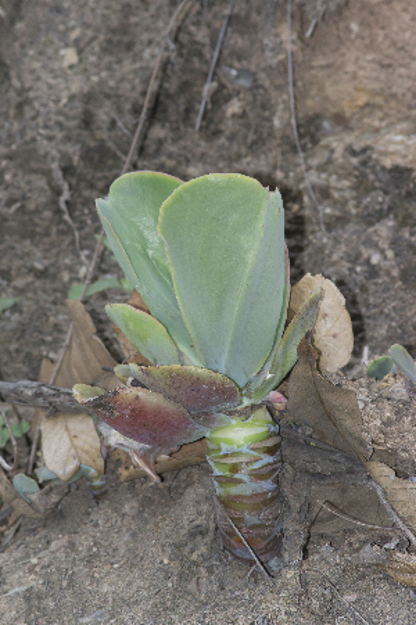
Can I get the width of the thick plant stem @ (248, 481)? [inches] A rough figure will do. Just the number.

1

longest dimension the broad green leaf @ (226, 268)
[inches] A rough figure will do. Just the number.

3

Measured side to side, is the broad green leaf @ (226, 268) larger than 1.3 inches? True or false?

True.

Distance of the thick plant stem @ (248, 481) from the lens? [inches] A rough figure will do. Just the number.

13

